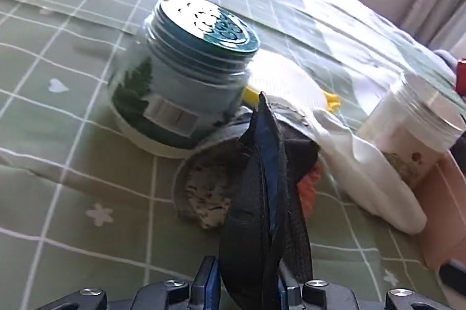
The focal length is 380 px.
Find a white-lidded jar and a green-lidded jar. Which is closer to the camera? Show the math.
White-lidded jar: at (415, 124), depth ≈ 27.6 cm
Green-lidded jar: at (177, 85), depth ≈ 19.8 cm
Compare the depths: 19.8 < 27.6
Closer to the camera: green-lidded jar
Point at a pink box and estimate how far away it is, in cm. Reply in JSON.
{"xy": [455, 232], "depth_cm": 27.3}
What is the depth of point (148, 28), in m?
0.197
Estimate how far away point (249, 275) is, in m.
0.119
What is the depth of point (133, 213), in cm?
18.8
